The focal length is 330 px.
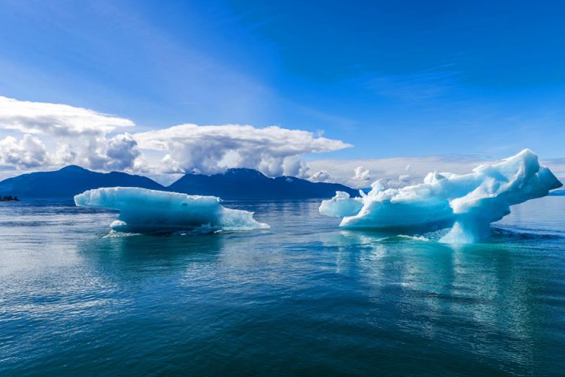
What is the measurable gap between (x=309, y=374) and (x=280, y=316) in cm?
305

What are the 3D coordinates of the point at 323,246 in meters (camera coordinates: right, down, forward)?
(2.78, 3.97, 22.65)

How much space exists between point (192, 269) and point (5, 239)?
20951 mm

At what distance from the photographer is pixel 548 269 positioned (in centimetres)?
1489

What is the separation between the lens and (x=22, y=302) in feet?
35.5

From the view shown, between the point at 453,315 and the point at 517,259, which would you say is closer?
the point at 453,315

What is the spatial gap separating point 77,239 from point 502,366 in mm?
28144

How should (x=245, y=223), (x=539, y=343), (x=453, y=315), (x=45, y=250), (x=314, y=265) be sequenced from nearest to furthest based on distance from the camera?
(x=539, y=343), (x=453, y=315), (x=314, y=265), (x=45, y=250), (x=245, y=223)

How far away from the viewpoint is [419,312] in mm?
9644

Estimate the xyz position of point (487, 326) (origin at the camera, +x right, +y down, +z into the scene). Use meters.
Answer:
(5.34, 3.58, 8.64)

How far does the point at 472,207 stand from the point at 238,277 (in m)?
17.5

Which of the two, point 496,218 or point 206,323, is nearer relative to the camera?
point 206,323

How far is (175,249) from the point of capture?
2168 cm

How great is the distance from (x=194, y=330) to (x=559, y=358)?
8317 mm

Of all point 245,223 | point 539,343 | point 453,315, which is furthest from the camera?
point 245,223

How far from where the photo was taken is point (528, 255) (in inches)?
715

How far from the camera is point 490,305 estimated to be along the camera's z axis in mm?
10246

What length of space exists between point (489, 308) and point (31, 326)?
42.4 ft

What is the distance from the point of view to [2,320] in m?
9.35

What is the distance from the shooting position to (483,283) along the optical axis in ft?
41.9

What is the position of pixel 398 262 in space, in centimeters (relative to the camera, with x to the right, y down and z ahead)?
(584, 374, 1673)

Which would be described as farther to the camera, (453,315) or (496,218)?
(496,218)

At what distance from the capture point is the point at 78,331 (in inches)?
338
